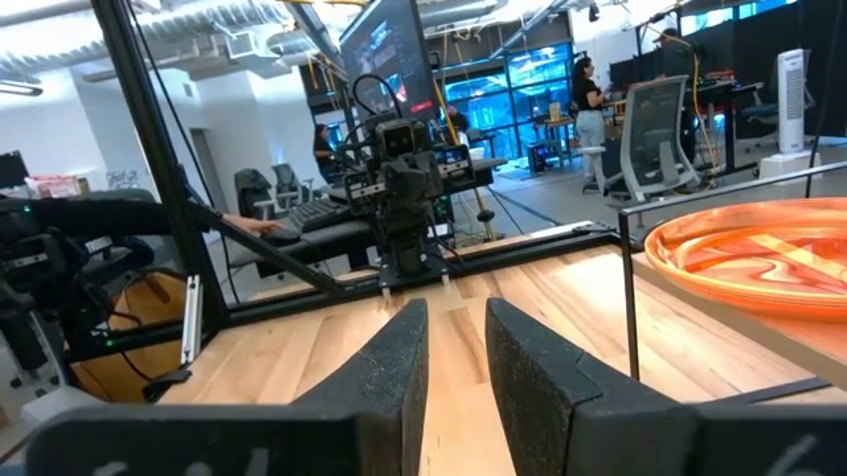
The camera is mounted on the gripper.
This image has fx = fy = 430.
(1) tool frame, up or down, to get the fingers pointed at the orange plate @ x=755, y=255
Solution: down
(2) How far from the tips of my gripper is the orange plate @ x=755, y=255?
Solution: 0.234 m
